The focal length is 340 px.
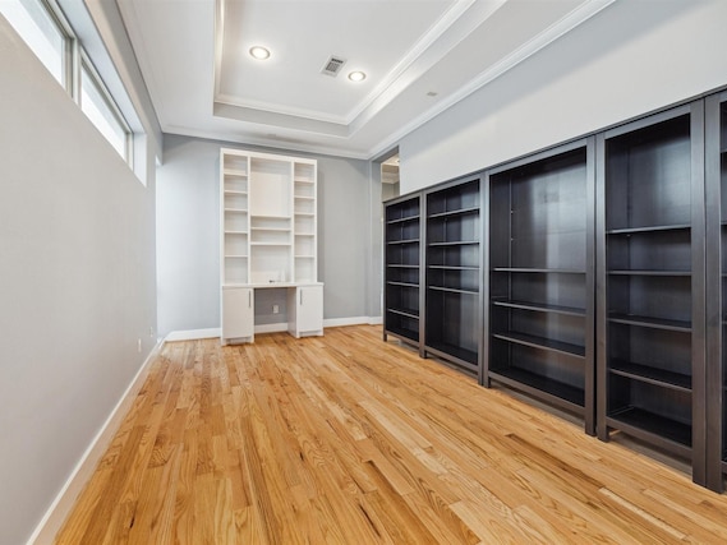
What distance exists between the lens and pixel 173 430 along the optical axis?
2111 mm

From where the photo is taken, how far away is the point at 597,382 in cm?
215

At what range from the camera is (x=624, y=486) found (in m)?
1.67

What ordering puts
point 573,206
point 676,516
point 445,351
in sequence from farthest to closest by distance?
point 445,351, point 573,206, point 676,516

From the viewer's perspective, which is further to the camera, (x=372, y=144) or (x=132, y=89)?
(x=372, y=144)

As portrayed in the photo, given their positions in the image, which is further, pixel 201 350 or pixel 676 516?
pixel 201 350

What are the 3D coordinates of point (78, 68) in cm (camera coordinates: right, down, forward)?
(-164, -118, 188)

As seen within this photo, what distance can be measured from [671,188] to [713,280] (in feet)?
2.23

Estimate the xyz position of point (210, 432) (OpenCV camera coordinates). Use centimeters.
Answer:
(-97, 101, 211)

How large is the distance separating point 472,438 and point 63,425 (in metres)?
2.11

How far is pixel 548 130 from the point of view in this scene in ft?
9.23

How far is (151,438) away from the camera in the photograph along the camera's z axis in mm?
2011

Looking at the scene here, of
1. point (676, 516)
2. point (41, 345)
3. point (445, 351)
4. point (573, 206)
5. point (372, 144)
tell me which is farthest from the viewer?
point (372, 144)

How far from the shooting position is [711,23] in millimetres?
1942

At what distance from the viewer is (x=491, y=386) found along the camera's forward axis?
9.71 ft

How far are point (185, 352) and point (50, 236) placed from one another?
295 cm

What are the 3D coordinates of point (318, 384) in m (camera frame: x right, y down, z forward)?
(-0.40, 0.98, 2.95)

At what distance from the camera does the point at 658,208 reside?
211cm

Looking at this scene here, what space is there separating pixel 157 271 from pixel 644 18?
5.25 meters

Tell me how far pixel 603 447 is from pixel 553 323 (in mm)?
922

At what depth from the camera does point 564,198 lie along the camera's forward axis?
8.74ft

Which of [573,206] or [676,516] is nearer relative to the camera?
[676,516]

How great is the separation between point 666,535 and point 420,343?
2.52 metres
